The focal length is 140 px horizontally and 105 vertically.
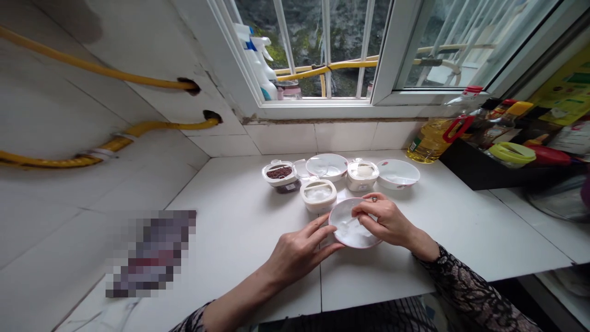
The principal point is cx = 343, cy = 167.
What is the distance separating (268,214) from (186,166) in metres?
0.329

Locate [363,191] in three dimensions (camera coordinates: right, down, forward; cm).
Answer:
(5.4, 8.7, 38.8)

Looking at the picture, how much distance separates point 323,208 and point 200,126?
43.2cm

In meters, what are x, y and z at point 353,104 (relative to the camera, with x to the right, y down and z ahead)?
(0.029, -0.253, 0.440)

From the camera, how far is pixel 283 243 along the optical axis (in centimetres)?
22.6

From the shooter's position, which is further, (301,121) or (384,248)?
(301,121)

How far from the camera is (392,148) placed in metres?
0.573

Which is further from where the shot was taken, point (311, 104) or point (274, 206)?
point (311, 104)

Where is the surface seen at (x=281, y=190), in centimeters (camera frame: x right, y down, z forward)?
(-15.9, 7.9, 36.9)

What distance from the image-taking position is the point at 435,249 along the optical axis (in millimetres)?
224

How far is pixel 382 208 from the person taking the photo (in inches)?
9.09

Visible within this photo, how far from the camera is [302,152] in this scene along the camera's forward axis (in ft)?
1.737

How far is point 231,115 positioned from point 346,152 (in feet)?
1.197

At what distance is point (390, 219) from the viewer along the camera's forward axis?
221 millimetres

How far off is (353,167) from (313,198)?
13.6 centimetres

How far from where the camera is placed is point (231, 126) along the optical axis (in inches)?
16.22

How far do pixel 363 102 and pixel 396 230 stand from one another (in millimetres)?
460

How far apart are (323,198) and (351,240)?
116mm

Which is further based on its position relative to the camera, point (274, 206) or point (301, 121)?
point (301, 121)

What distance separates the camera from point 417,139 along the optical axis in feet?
1.602

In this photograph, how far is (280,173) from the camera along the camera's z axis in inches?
13.48
